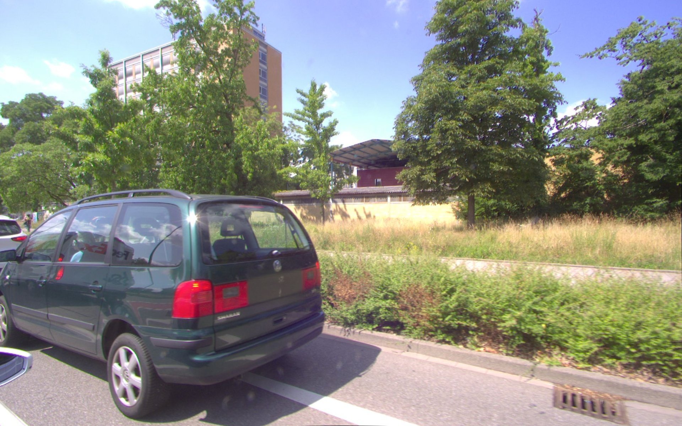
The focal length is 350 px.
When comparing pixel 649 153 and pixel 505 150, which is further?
pixel 649 153

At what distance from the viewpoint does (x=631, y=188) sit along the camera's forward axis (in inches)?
721

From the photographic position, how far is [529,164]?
554 inches

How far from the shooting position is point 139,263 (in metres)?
2.68

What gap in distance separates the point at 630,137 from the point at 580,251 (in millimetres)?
11488

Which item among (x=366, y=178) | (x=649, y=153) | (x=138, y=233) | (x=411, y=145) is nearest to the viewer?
(x=138, y=233)

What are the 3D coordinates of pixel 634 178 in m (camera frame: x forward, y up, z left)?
(18.81, 2.13, -15.83)

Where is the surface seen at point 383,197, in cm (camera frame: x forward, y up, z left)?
(2789, 170, -340)

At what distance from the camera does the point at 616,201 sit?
707 inches

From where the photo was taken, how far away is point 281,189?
41055mm

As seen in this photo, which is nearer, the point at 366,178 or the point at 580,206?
the point at 580,206

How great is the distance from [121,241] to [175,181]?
20.9 meters

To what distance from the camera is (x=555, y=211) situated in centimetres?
1990

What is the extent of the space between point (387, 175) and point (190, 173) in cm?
3559

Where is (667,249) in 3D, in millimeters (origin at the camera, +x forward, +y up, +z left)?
(9147, -764, -8562)

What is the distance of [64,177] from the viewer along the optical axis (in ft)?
94.9

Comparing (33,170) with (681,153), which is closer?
(681,153)

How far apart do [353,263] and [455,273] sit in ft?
5.81

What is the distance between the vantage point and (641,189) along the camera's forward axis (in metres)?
17.2

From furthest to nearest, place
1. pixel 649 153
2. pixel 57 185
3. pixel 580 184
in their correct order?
1. pixel 57 185
2. pixel 580 184
3. pixel 649 153

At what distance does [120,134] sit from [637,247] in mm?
14013

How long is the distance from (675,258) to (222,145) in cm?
2129

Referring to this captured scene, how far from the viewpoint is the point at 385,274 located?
16.1 ft
